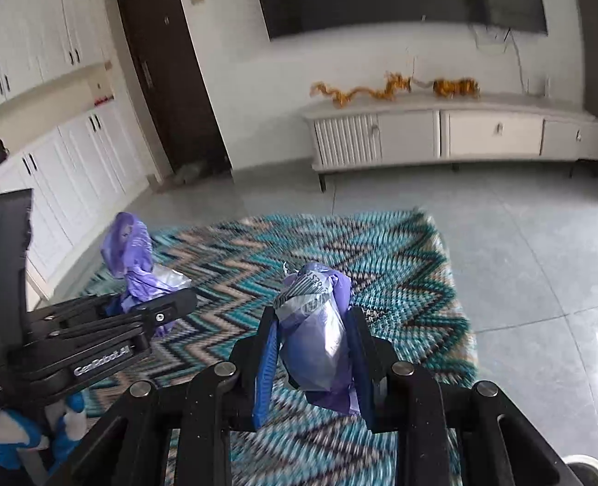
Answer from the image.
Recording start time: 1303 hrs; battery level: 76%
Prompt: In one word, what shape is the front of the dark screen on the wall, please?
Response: Rectangular

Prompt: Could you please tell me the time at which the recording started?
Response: The recording started at 1303 hrs.

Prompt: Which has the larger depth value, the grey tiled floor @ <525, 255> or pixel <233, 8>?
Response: Pixel <233, 8>.

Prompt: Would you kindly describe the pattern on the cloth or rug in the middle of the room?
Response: Multicoloured zigzag stripes

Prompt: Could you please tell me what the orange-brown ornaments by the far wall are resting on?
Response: The orange-brown ornaments are on top of the long, low white cabinet.

